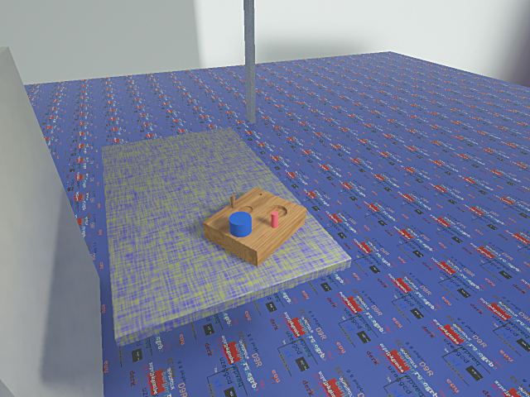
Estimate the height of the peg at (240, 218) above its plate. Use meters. 0.035 metres
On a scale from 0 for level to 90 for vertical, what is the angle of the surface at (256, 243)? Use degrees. 0°
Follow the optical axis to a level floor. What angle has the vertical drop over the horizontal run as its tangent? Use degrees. 34°
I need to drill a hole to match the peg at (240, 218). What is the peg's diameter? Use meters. 0.051 metres
